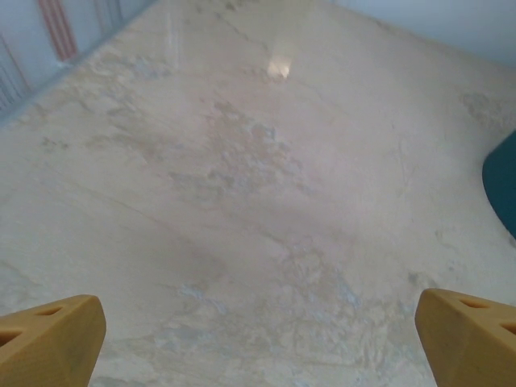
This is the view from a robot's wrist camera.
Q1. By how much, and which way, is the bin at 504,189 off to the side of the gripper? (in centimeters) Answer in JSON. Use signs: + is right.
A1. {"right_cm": 25.9}

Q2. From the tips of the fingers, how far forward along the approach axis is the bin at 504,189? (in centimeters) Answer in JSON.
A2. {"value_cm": 22.6}

